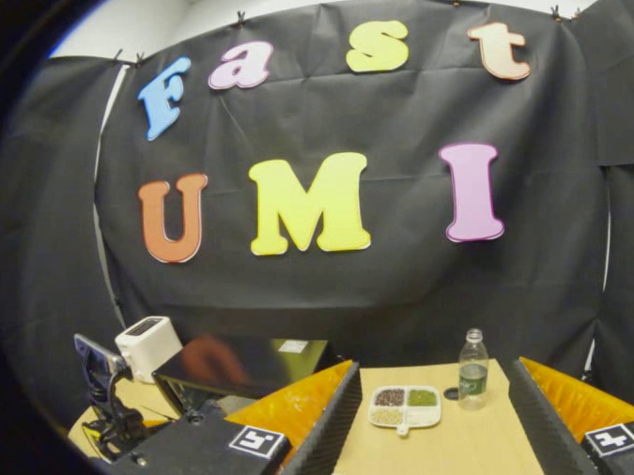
farther from camera: the divided dish at (407, 406) or the surface at (233, 274)? Answer: The surface at (233, 274).
Give the depth of the surface at (619, 246) relative to the camera. Answer in inches. Answer: 19.3 inches.
Which has the larger distance to the camera, the surface at (532, 458) or the surface at (378, 211)? Answer: The surface at (378, 211).
Which object, the surface at (301, 350) or the surface at (267, 279), has more distance to the camera? Answer: The surface at (267, 279).
10 inches: is the surface at (386, 357) farther than that from the camera? (Y/N) Answer: Y.
